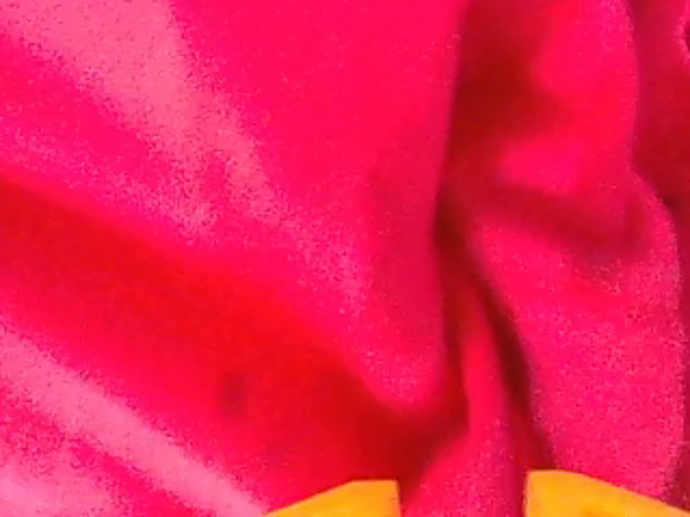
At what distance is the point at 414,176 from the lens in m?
0.12

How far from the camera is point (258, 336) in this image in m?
0.12

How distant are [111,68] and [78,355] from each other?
3.8cm

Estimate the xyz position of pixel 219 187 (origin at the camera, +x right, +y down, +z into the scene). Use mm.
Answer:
(-16, -9, 112)

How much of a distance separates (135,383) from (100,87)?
0.04 m

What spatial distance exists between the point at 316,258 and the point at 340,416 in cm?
2.3

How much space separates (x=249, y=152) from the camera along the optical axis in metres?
0.11

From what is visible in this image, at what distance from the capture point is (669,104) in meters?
0.15

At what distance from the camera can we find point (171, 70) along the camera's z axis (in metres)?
0.11

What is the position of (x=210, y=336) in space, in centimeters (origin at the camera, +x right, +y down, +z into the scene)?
(-1.8, 1.1, 12.1)

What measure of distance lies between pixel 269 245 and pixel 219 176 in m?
0.01

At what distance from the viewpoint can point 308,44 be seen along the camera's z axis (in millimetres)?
110

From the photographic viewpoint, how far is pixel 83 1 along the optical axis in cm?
11.0

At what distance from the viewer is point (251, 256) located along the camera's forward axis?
4.58 inches

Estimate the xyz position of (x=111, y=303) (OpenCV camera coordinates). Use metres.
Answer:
(-0.031, 0.006, 0.120)

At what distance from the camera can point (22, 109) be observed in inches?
4.57

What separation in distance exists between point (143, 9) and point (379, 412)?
0.06 m
